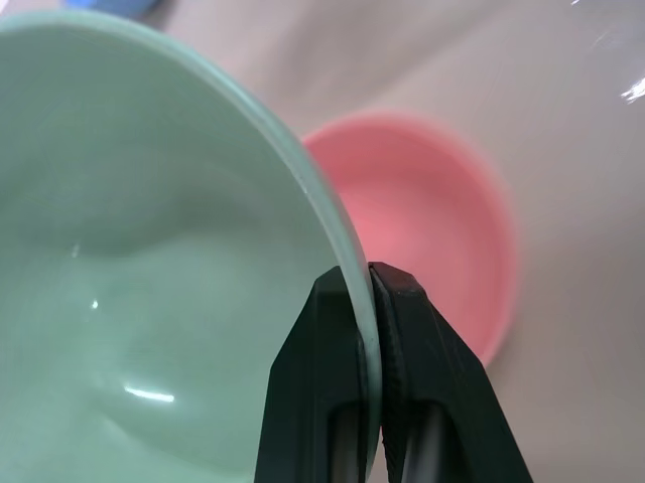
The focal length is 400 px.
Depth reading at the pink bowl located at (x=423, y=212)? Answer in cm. 21.8 cm
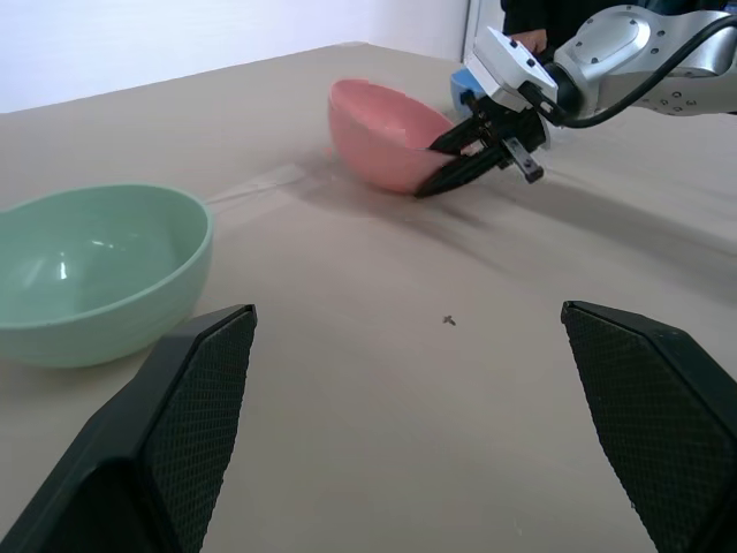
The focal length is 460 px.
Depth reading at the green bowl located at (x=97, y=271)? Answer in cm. 29.4 cm
